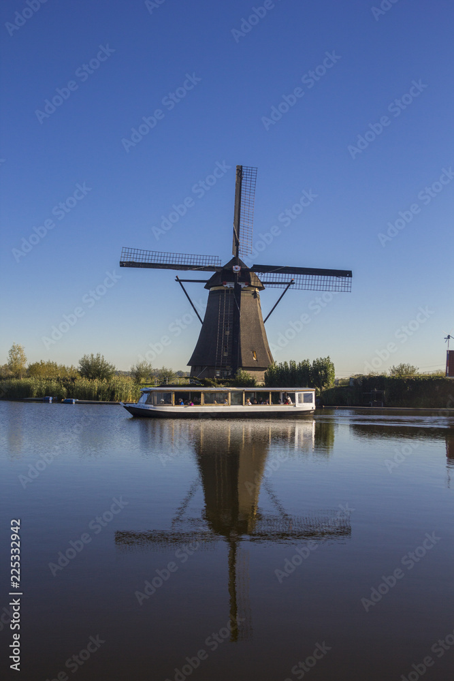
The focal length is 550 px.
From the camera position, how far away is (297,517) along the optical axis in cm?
1115

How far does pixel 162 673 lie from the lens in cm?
541

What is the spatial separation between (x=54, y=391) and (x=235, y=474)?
51490 mm

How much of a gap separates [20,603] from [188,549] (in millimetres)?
2897

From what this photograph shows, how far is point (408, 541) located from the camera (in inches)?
379

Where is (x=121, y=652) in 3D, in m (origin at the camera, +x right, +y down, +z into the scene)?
(-1.09, 3.22, 5.73)

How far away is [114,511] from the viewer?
11.5 meters

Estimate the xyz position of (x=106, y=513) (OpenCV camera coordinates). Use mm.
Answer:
(-2448, 3520, 11266)

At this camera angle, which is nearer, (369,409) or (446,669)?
(446,669)

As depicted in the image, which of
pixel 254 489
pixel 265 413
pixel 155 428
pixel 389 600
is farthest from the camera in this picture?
pixel 265 413

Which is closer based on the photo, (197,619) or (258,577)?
(197,619)

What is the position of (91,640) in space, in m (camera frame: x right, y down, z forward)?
(-1.46, 3.22, 5.96)

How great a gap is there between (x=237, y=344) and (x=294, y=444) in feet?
92.6

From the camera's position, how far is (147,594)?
7.21 metres

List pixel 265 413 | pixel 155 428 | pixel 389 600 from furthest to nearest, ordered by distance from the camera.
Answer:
pixel 265 413 > pixel 155 428 > pixel 389 600

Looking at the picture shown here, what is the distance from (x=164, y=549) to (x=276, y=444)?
51.6ft

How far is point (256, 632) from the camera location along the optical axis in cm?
623

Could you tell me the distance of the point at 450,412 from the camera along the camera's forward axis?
5150 centimetres

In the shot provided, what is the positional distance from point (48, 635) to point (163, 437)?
2061 cm

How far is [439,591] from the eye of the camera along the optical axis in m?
7.43

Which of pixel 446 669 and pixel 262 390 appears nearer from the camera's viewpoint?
pixel 446 669

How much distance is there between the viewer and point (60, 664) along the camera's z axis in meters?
5.51

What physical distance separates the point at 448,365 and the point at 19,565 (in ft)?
190
